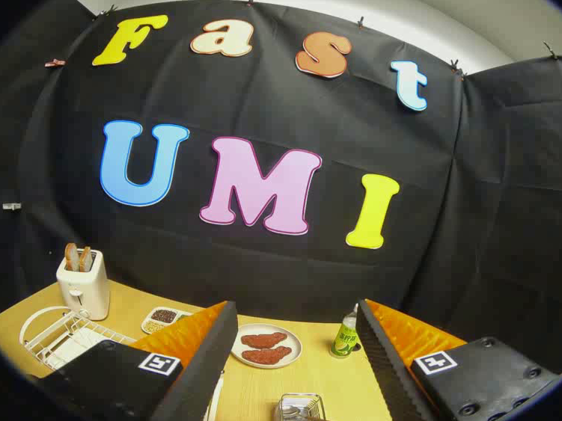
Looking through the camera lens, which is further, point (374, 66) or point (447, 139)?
point (447, 139)

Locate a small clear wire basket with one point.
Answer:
[295, 416]

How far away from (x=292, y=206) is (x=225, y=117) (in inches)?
15.06

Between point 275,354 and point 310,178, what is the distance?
591 mm

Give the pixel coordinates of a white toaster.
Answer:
[83,286]

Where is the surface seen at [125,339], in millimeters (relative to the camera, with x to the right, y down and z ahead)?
(-388, 360, 423)

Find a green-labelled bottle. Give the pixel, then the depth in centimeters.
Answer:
(346,336), 51.0 centimeters

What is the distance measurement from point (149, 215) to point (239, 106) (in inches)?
19.15

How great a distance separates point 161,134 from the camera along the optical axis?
2.211 ft

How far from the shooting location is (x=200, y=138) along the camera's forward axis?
69.5cm

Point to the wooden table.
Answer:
[340,389]

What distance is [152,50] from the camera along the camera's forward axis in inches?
23.79

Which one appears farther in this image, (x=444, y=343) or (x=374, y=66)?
(x=374, y=66)

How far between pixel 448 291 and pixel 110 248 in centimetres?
127.5

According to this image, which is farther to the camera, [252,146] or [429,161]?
[429,161]

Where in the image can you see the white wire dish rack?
(60, 333)

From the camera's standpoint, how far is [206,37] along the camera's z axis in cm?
62.7

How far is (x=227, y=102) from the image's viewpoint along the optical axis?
68.6 centimetres

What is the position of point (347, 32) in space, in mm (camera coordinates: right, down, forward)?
(238, -791, 677)

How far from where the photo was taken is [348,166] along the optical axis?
2.519 ft

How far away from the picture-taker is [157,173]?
0.692m

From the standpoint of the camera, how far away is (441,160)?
2.665 feet

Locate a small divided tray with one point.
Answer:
(162,318)
